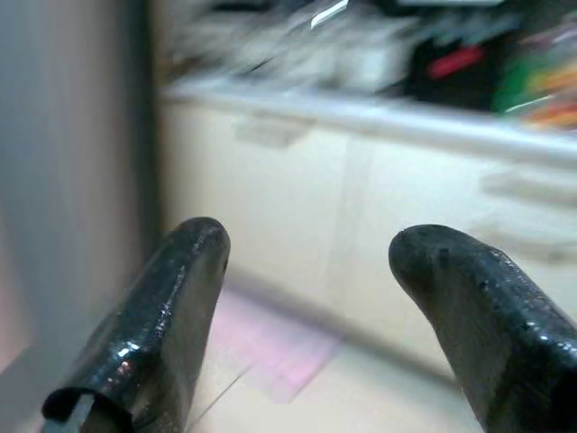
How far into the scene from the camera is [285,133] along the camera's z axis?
93.9 centimetres

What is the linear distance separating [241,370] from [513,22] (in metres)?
1.07

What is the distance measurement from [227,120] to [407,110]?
0.48m

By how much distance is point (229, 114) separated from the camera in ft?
3.29

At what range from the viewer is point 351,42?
2.901ft

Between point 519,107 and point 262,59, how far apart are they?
649 mm

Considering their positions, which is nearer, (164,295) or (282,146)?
(164,295)

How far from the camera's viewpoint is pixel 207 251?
83 mm

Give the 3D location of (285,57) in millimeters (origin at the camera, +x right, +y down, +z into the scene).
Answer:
(-9, -409, 963)

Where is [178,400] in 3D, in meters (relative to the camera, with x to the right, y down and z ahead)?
(-0.020, 0.035, 0.067)

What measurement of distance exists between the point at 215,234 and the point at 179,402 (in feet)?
0.12

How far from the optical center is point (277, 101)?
93.0 centimetres

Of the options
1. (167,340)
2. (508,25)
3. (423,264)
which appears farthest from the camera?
(508,25)

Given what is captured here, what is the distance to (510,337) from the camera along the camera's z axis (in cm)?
6.1

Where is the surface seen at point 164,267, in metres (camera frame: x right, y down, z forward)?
(-0.024, 0.011, 0.071)

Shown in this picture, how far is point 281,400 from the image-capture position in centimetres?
89.5

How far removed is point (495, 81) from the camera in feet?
2.76

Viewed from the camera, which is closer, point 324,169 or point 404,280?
point 404,280

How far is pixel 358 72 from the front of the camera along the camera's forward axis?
0.90 m

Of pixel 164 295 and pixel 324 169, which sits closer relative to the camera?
pixel 164 295

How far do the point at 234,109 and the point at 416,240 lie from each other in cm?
95.8

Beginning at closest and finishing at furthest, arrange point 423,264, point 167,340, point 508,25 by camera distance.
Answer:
point 167,340, point 423,264, point 508,25
